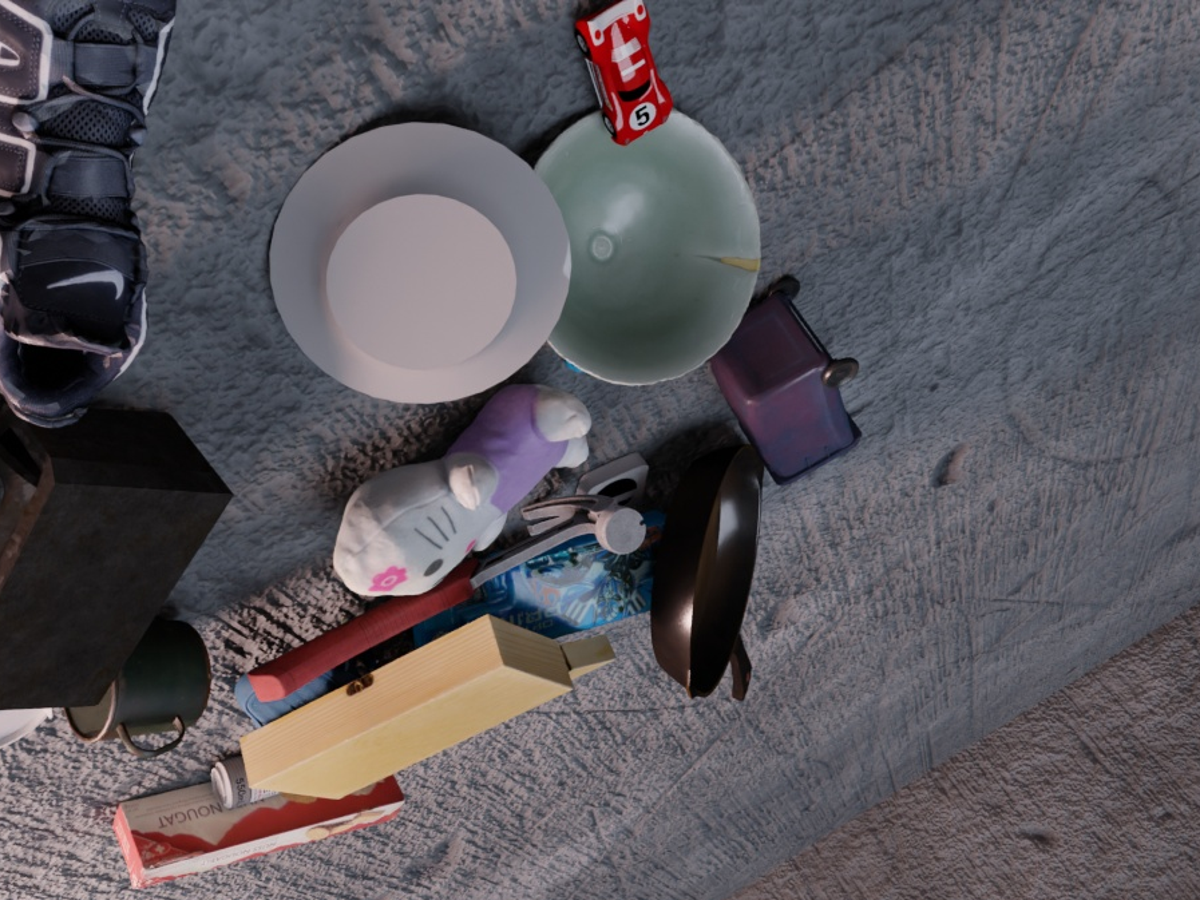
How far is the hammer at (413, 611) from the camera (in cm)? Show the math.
Opposite edges: (248, 673), (636, 511)
Physical span across the line of sight ≈ 32.7 cm
Apparent span = √((636 - 248)² + (673 - 511)²) = 420 px
Focal length ≈ 1230 px
Depth = focal length × physical span / apparent span = 1230 × 32.7 / 420 = 95.8 cm
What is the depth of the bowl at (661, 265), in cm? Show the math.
Opposite edges: (673, 110), (672, 379)
Physical span across the line of sight ≈ 17.2 cm
Apparent span = √((673 - 672)² + (379 - 110)²) = 269 px
Depth = focal length × physical span / apparent span = 1230 × 17.2 / 269 = 78.6 cm
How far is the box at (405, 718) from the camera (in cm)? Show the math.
Opposite edges: (265, 789), (592, 637)
Physical span across the line of sight ≈ 30.9 cm
Apparent span = √((592 - 265)² + (789 - 637)²) = 361 px
Depth = focal length × physical span / apparent span = 1230 × 30.9 / 361 = 105.3 cm
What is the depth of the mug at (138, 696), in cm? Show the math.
Opposite edges: (83, 741), (195, 629)
Physical span across the line of sight ≈ 11.4 cm
Apparent span = √((195 - 83)² + (741 - 629)²) = 158 px
Depth = focal length × physical span / apparent span = 1230 × 11.4 / 158 = 88.7 cm
